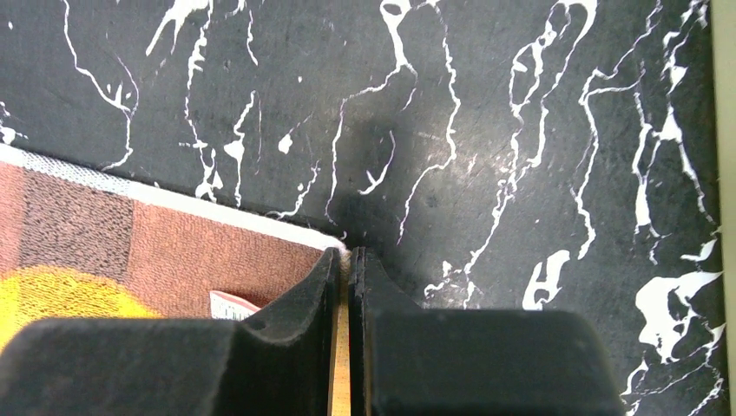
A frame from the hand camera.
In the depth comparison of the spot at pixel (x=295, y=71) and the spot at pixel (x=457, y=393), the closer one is the spot at pixel (x=457, y=393).
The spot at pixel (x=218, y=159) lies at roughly 15.5 centimetres from the camera.
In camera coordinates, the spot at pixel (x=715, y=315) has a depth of 15.6 centimetres.
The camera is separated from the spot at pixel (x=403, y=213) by 15.5 centimetres.
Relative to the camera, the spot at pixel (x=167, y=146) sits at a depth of 15.5 centimetres.
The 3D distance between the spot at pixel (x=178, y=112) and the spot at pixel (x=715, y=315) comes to 23.8 centimetres.
